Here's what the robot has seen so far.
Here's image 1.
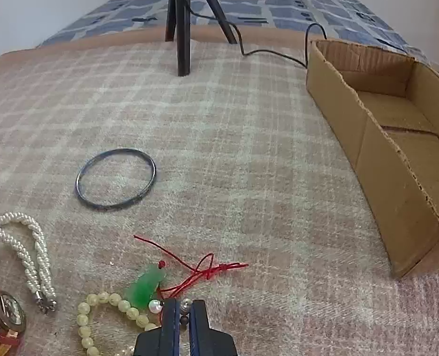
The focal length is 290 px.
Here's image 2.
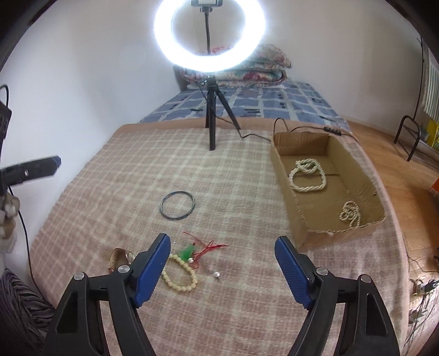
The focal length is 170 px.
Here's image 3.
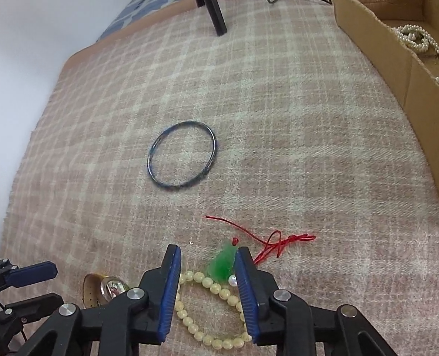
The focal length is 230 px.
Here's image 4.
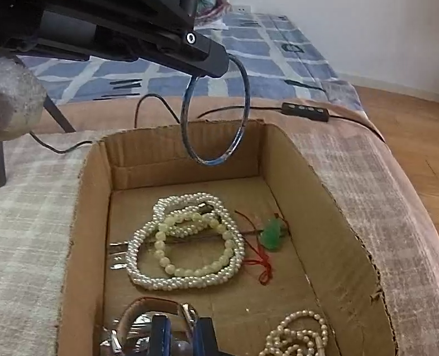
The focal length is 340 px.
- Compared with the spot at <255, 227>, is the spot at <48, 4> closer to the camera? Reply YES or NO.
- YES
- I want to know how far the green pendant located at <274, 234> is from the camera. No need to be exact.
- 277 mm
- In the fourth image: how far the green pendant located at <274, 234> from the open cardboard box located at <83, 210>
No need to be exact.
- 150 mm
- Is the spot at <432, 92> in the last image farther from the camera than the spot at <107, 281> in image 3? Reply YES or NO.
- YES
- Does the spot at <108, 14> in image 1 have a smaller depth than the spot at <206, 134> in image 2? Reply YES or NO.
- NO
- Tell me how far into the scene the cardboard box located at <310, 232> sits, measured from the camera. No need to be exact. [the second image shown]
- 185 mm
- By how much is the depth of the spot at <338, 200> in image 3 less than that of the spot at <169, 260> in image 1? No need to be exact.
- 42 mm
